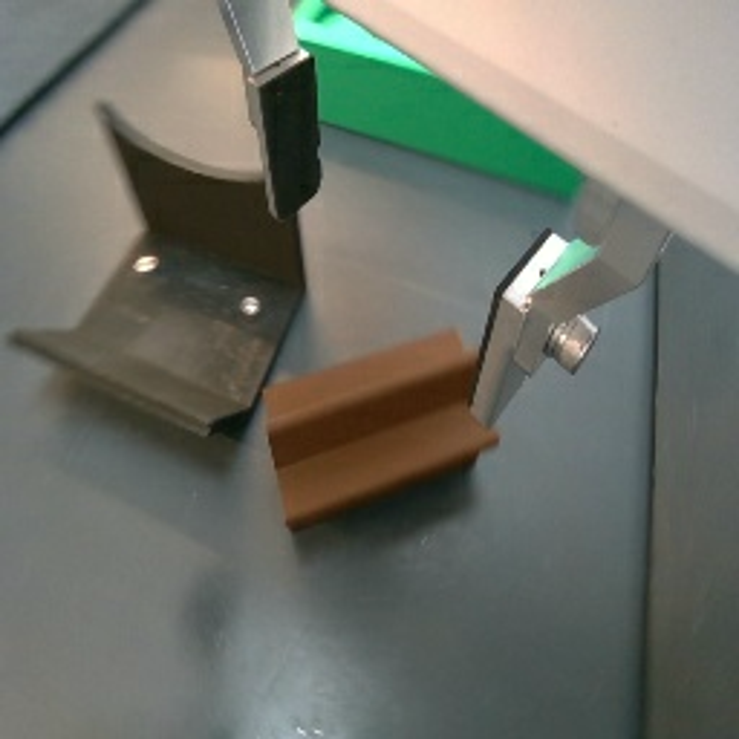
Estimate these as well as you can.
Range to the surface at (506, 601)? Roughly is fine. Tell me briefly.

About 21 cm from the camera.

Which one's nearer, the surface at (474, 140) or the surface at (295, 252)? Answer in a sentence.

It looks like the surface at (295, 252) is nearer.

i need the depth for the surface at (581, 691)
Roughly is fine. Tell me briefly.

19 cm, roughly.

